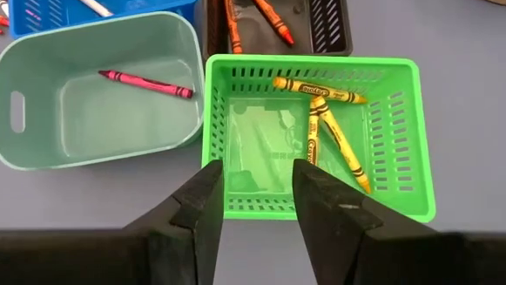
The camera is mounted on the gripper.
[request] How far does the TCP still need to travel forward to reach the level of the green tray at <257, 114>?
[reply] 14.5 centimeters
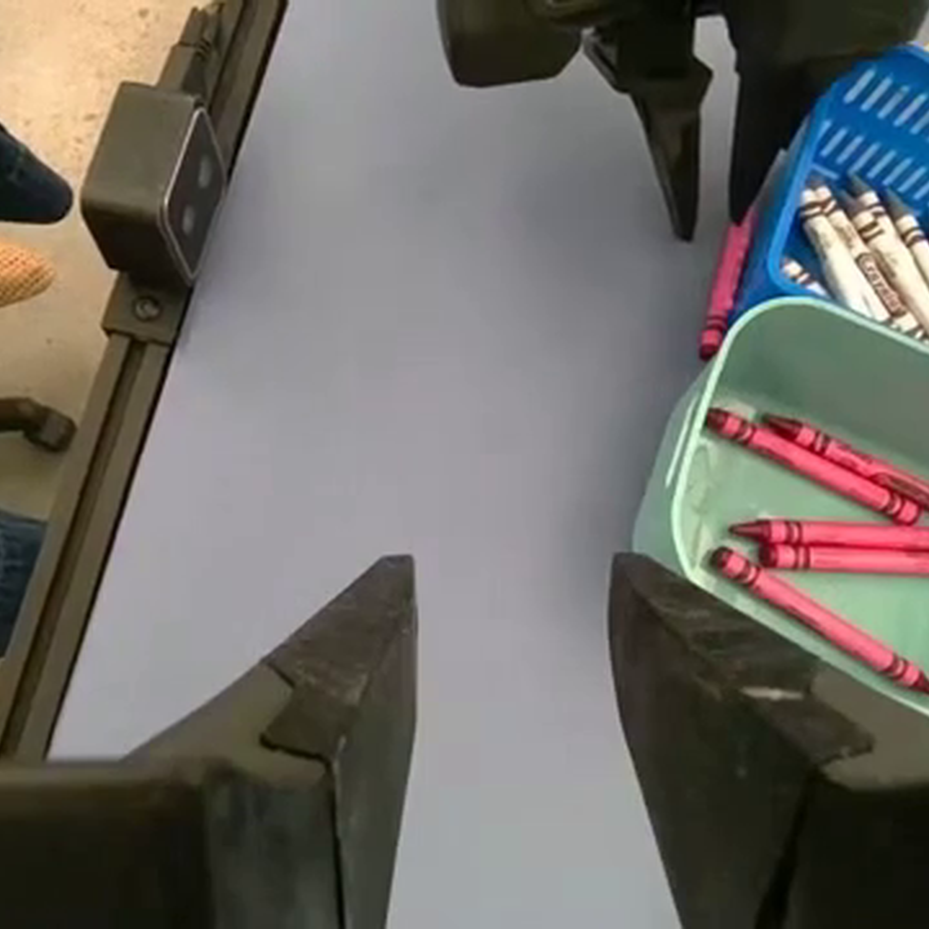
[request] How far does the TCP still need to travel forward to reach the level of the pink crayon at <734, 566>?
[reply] 15.8 centimeters
